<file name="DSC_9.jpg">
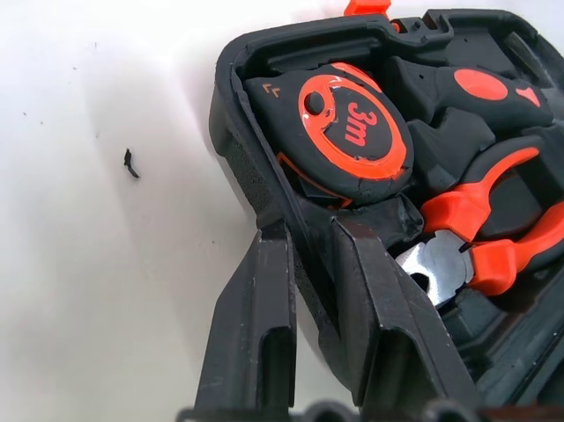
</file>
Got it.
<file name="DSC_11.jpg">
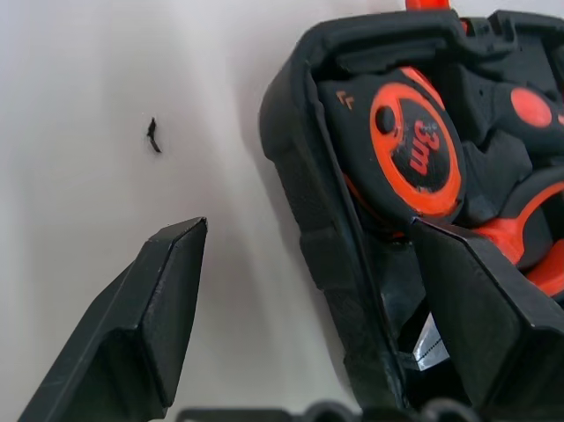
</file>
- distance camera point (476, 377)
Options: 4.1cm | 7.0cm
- 7.0cm
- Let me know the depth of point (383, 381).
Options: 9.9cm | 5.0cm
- 9.9cm
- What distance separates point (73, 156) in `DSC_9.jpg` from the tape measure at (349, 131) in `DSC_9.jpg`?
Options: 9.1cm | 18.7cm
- 9.1cm
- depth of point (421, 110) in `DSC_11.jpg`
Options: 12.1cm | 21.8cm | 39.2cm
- 12.1cm
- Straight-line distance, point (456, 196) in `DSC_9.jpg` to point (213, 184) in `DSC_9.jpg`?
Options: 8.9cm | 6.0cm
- 8.9cm
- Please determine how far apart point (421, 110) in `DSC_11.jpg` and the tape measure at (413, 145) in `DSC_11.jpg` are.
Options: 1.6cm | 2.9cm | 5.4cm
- 1.6cm
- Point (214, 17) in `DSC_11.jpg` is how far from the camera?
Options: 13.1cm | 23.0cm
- 13.1cm
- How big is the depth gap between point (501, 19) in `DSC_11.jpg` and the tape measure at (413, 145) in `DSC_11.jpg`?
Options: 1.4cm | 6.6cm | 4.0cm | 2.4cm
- 4.0cm
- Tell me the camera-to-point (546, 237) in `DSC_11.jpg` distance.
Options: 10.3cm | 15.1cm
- 15.1cm
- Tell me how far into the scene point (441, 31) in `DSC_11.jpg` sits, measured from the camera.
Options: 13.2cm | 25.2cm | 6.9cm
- 13.2cm
